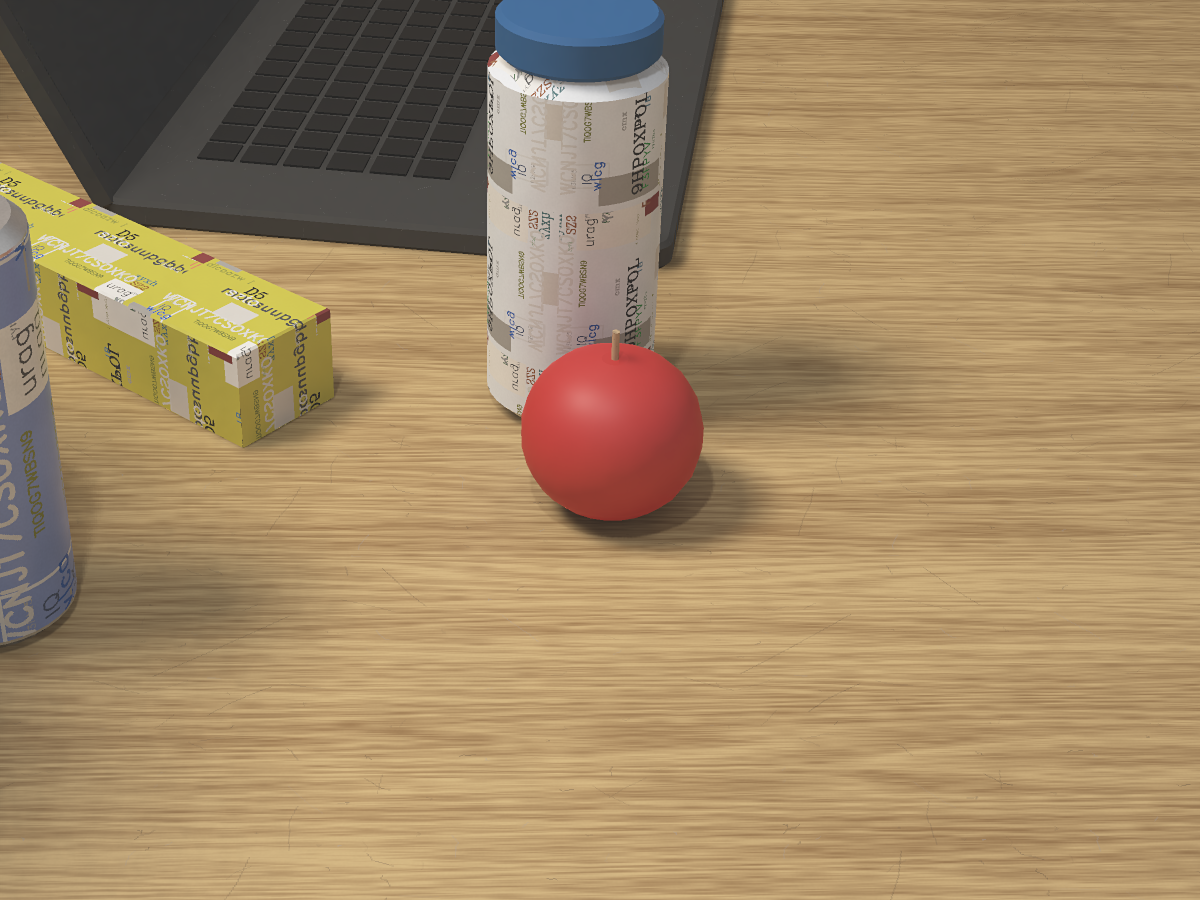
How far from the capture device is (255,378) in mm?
698

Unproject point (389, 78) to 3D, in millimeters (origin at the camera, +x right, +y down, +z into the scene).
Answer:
(-99, -176, 954)

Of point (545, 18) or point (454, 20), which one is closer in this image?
point (545, 18)

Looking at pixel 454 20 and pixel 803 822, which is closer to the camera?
pixel 803 822

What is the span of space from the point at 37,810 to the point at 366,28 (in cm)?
54.9

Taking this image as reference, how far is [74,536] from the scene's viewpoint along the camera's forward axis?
661 millimetres

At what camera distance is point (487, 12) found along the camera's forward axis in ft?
3.388

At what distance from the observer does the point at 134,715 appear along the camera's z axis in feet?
1.928

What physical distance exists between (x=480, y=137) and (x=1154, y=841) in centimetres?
47.4

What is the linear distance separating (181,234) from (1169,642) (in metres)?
0.437

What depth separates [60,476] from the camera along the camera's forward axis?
1.985ft

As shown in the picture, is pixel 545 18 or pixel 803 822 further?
pixel 545 18

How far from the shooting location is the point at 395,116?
0.920m

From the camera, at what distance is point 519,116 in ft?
2.164

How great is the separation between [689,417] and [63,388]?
0.239 meters

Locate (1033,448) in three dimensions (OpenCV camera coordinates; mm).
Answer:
(155, -1, 724)

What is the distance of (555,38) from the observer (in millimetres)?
643
